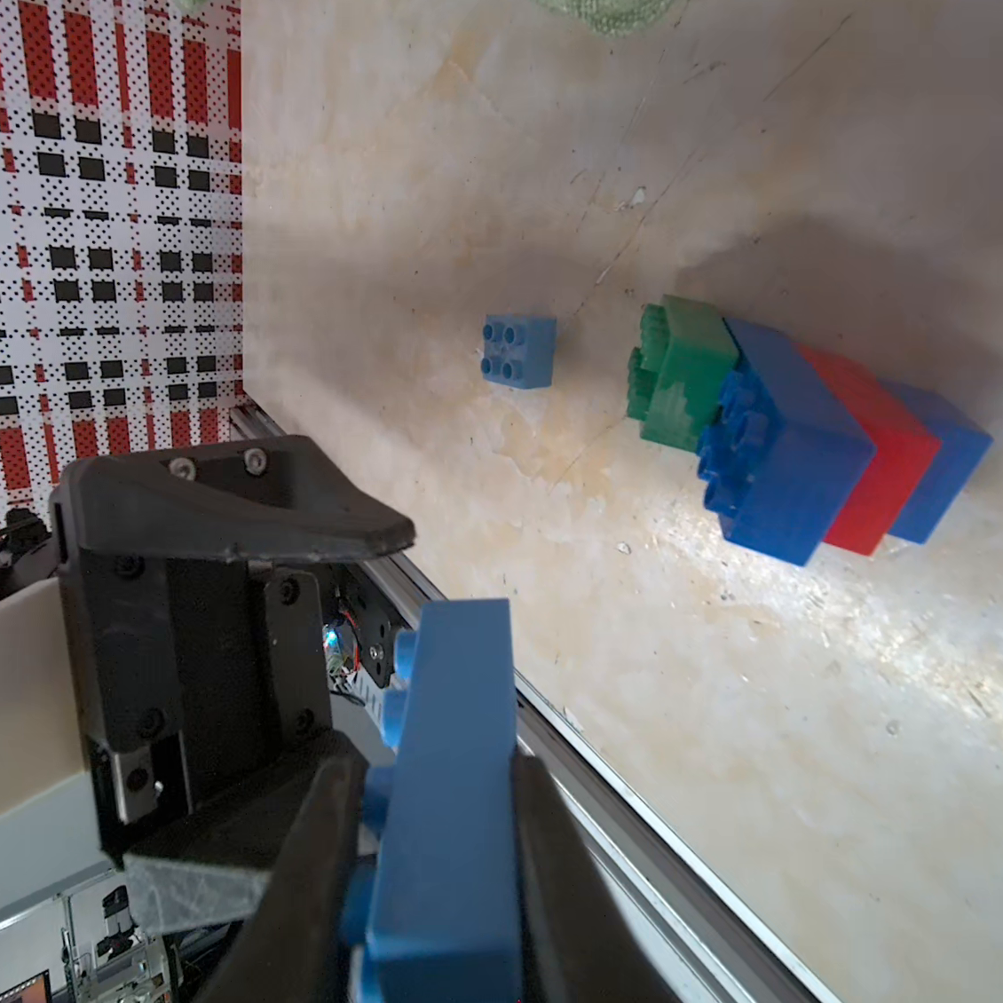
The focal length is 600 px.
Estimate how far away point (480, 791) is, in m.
0.086
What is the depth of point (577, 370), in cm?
28.7
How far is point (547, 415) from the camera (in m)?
0.307
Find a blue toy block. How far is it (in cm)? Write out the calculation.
Pixel: (785, 449)
Opposite edges: (707, 429), (868, 462)
Size in the image = sqrt((868 - 707)^2 + (462 - 429)^2) = 164 px
Physical size: about 3.9 cm
Distance from the camera = focal length * physical size / size in the image = 600 * 3.9 / 164 = 14.3 cm
